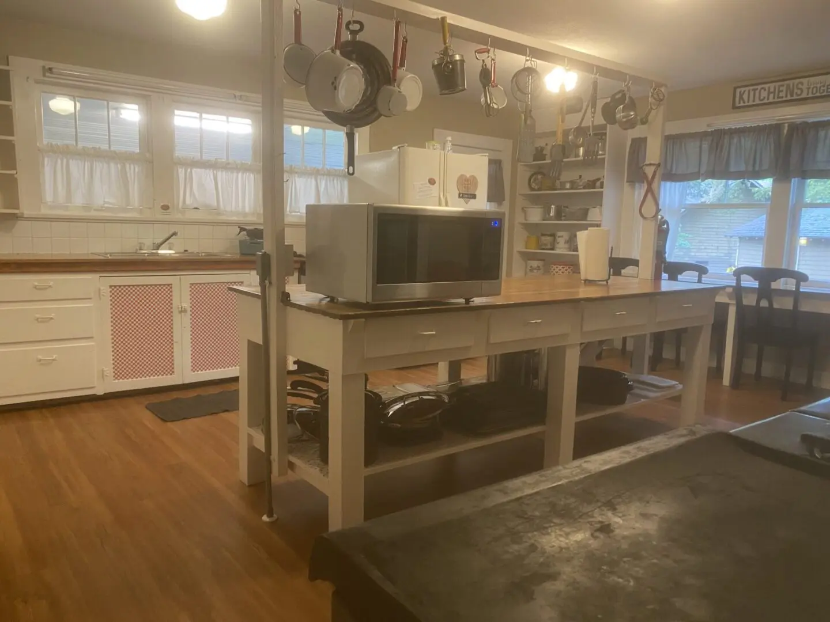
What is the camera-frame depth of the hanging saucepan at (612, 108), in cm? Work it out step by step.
Opposite edges: (621, 89), (607, 124)
True size parallel to the image plane ≈ 20.4 cm
Size in pixels = √((621 - 607)² + (124 - 89)²) = 38 px
Focal length ≈ 610 px
Depth = focal length · true size / size in pixels = 610 · 20.4 / 38 = 327.5 cm
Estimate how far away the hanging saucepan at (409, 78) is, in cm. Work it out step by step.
Opposite edges: (401, 40), (420, 103)
True size parallel to the image plane ≈ 25.6 cm
Size in pixels = √((420 - 401)² + (103 - 40)²) = 66 px
Depth = focal length · true size / size in pixels = 610 · 25.6 / 66 = 236.6 cm
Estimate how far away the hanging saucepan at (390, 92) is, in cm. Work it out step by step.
Opposite edges: (394, 20), (401, 114)
True size parallel to the image plane ≈ 34.9 cm
Size in pixels = √((401 - 394)² + (114 - 20)²) = 94 px
Depth = focal length · true size / size in pixels = 610 · 34.9 / 94 = 226.5 cm
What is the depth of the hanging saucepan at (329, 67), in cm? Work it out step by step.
Opposite edges: (342, 8), (308, 102)
True size parallel to the image plane ≈ 34.1 cm
Size in pixels = √((342 - 308)² + (102 - 8)²) = 100 px
Depth = focal length · true size / size in pixels = 610 · 34.1 / 100 = 208.0 cm
